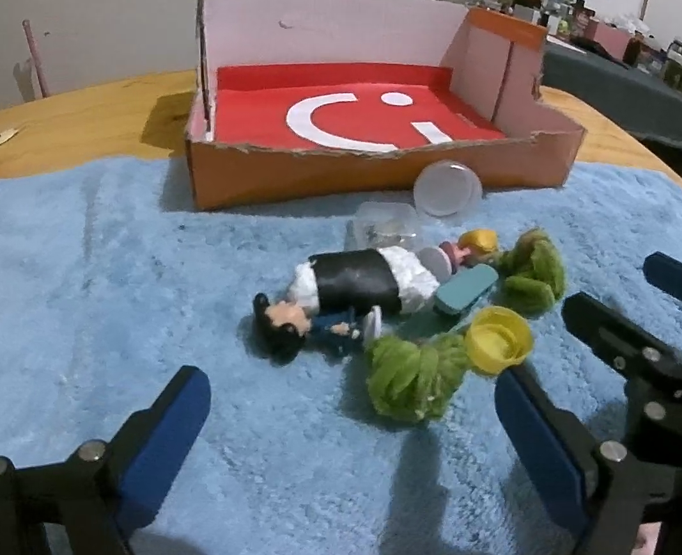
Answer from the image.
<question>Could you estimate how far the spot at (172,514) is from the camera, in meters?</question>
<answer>0.107 m</answer>
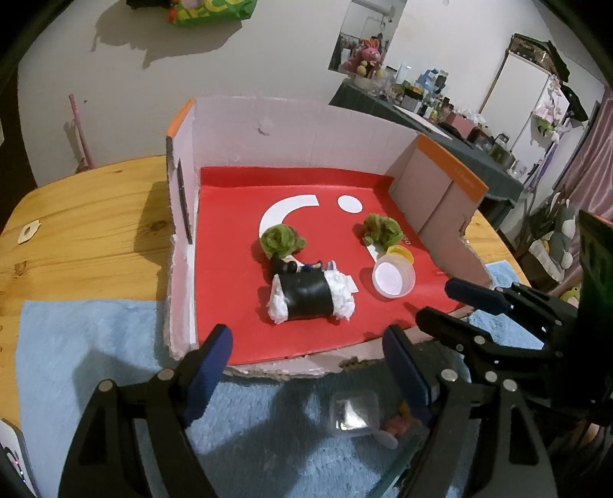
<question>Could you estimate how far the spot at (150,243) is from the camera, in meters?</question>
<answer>0.187 m</answer>
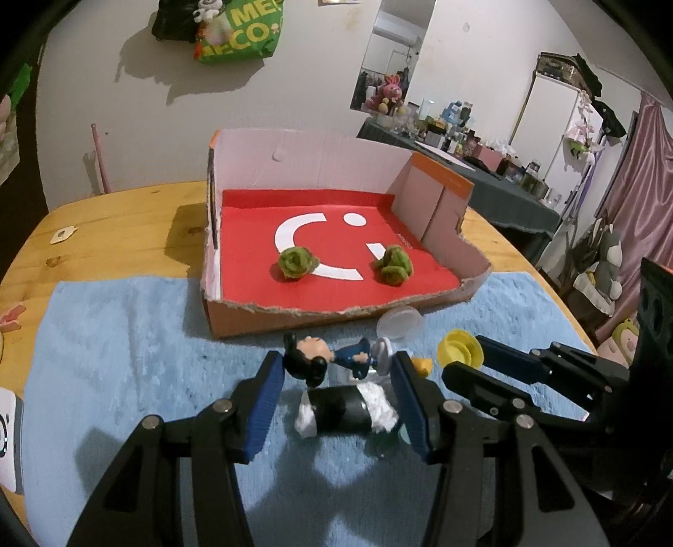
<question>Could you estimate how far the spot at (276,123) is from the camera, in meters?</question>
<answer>0.988 m</answer>
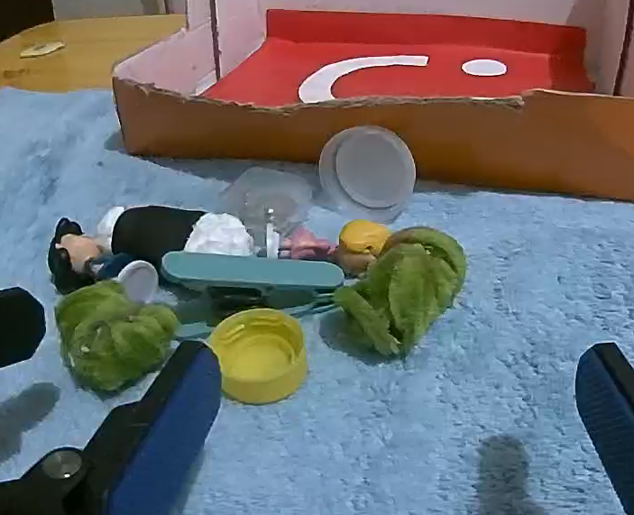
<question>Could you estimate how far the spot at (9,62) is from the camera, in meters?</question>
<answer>0.492 m</answer>
